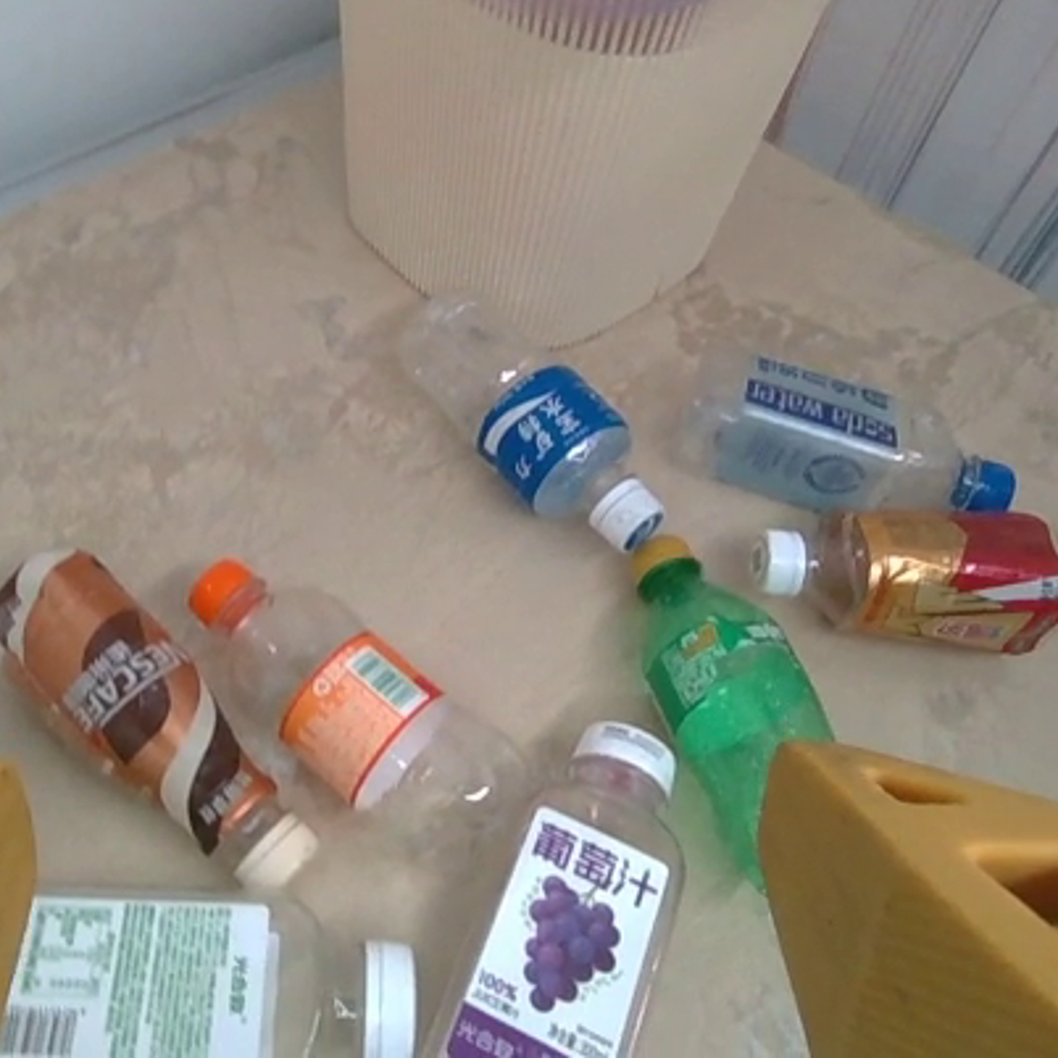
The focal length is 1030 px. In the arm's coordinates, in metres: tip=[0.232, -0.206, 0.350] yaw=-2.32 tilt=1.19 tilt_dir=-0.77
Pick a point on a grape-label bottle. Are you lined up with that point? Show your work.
Grape-label bottle: at (588, 901)
Where the gripper would land if it went straight down: below the image
Gap right in the image: about 0.092 m
Gap up in the image: about 0.083 m
Image right, in the arm's axes = (cos(yaw), sin(yaw)) = (cos(-2.32), sin(-2.32)) = (-0.681, -0.732)
Image up, in the arm's axes = (-sin(yaw), cos(yaw)) = (0.732, -0.681)
Move = gap right * image right + gap up * image up = 0.092 * (-0.681, -0.732) + 0.083 * (0.732, -0.681) = (-0.002, -0.124) m
Target = tip + move = (0.232, -0.206) + (-0.002, -0.124) = (0.230, -0.330) m
Distance to move = sqrt((-0.002)^2 + (-0.124)^2) = 0.124 m
Lined up (within 0.02 m)? 0.124 >= 0.02, so no
